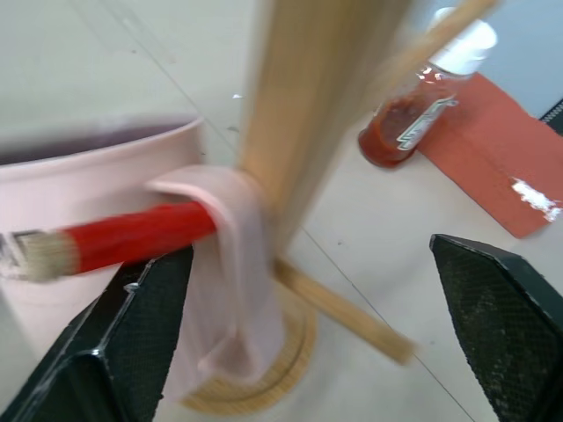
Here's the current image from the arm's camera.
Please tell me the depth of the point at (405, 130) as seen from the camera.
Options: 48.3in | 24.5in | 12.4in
12.4in

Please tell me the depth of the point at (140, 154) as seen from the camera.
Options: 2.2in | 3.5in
3.5in

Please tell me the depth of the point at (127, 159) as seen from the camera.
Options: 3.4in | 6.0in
3.4in

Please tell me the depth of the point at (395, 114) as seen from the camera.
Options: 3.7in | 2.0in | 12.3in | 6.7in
12.3in

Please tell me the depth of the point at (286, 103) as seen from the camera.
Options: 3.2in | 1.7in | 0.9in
3.2in

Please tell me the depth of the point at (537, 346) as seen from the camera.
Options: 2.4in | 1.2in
2.4in

